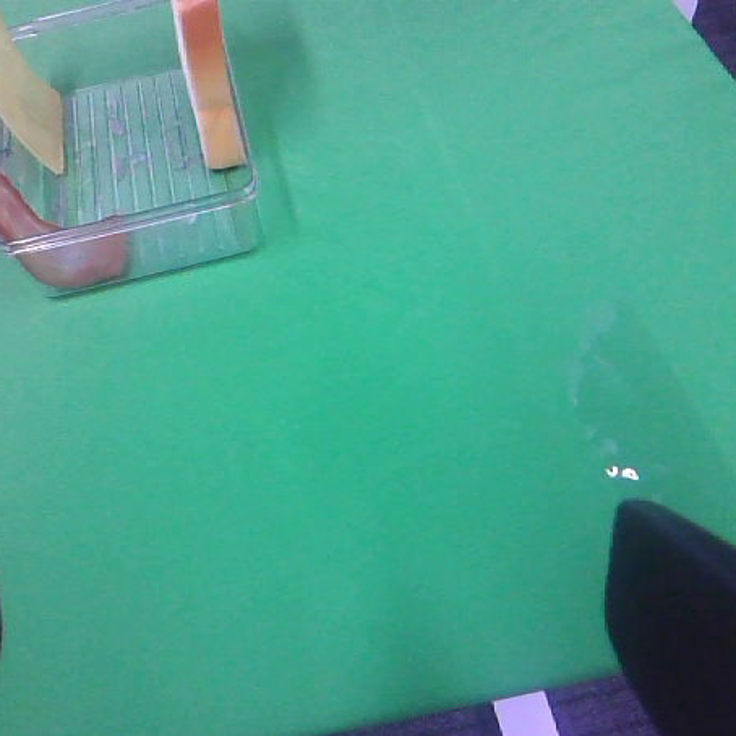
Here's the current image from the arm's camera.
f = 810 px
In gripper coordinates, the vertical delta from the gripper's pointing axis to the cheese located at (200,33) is 7.9 cm up.
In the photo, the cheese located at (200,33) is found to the left of the gripper.
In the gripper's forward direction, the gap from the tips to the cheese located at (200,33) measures 32.0 cm.
